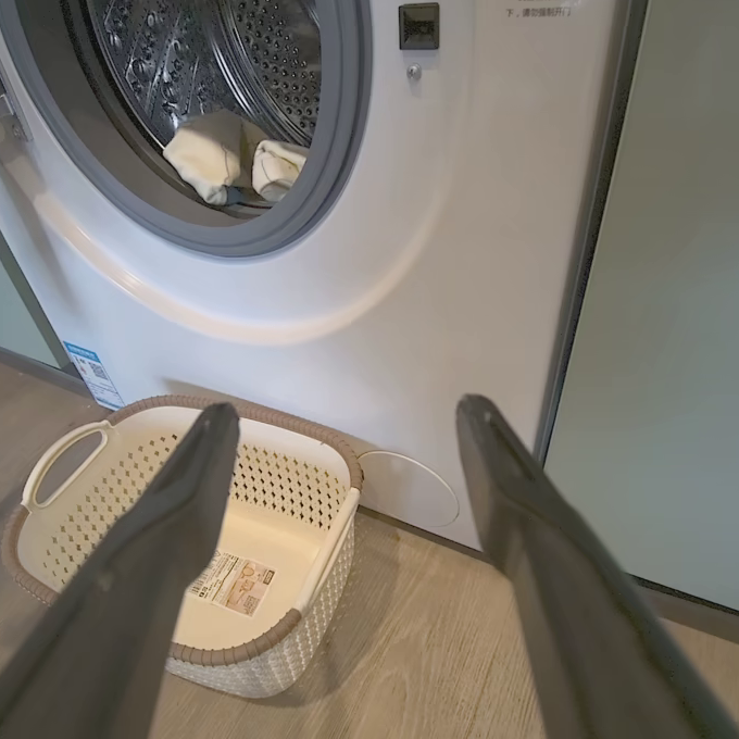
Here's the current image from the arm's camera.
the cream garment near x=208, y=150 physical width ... 4 in.
